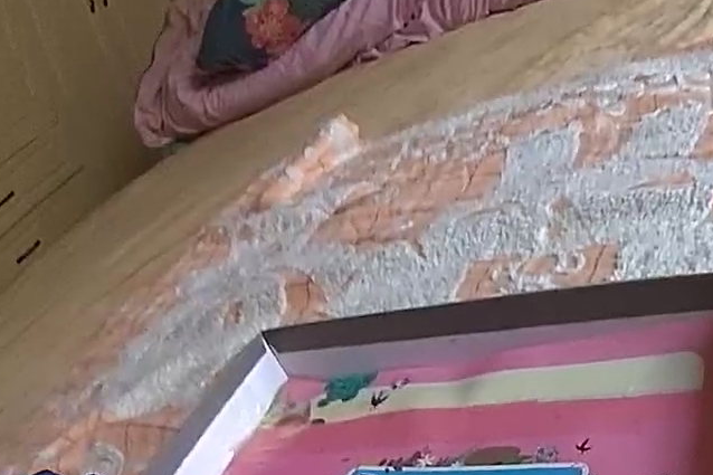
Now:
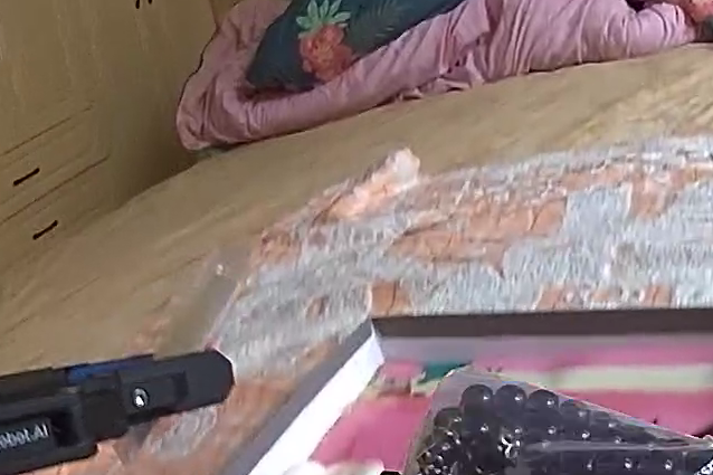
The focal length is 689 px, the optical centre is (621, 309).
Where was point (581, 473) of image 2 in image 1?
moved
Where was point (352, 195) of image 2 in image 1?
[285, 175]
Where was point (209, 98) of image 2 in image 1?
[165, 92]
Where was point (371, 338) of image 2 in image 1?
[265, 355]
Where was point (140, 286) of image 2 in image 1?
[85, 308]
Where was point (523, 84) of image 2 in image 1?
[481, 28]
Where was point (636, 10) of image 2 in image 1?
out of view
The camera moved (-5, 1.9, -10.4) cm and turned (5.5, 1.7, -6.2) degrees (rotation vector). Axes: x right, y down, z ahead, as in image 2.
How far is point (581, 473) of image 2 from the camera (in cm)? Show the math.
In image 1: it moved, so can't triangulate
Depth ≈ 9.9 cm
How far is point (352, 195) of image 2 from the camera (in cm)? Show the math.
In image 1: (285, 175)
Lens distortion: too large to triangulate
Depth ≈ 81.0 cm
